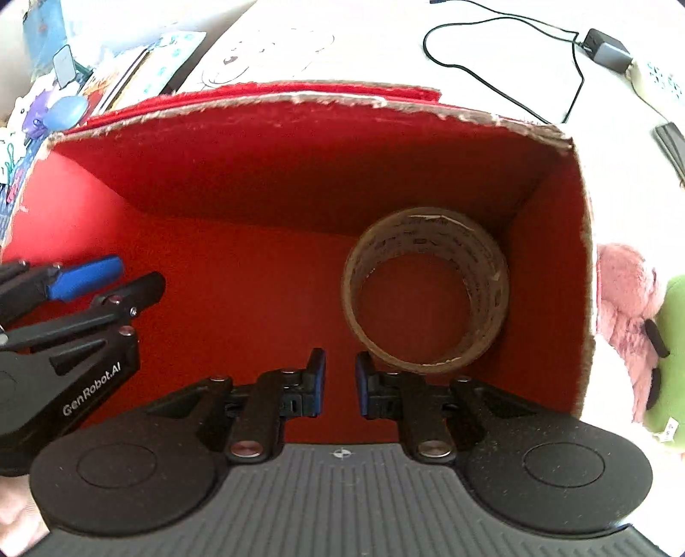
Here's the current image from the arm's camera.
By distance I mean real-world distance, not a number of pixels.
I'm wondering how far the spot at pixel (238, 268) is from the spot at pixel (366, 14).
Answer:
Approximately 36.5 cm
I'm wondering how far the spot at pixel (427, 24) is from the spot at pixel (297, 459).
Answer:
Approximately 44.3 cm
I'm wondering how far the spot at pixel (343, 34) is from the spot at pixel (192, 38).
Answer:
Approximately 27.8 cm
